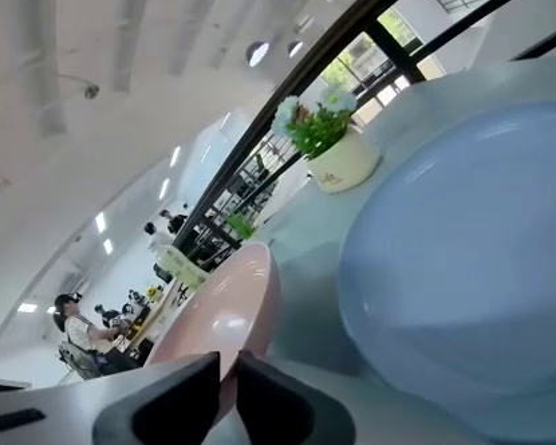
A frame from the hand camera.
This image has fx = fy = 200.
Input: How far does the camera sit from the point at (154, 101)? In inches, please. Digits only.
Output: 121.8
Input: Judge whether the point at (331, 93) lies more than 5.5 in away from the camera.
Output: Yes
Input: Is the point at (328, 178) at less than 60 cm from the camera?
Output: Yes
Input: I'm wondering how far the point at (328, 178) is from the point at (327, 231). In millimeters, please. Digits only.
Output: 117
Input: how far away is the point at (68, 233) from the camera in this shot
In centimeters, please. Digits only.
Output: 164.0
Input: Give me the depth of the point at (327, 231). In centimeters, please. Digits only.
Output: 31.9
